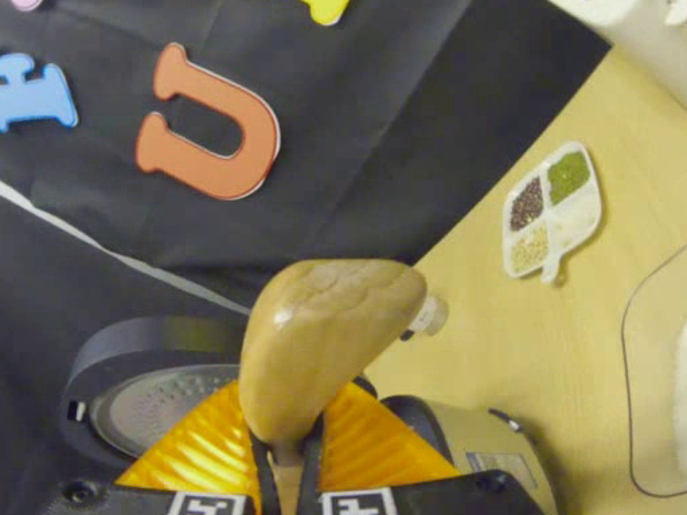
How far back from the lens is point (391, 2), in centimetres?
54.2 cm

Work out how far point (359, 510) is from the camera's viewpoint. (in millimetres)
69 mm

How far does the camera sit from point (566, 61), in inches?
21.5 in

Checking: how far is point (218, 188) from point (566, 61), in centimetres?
70.8 cm

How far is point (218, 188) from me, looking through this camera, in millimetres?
840 mm

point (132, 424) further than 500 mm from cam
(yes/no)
No

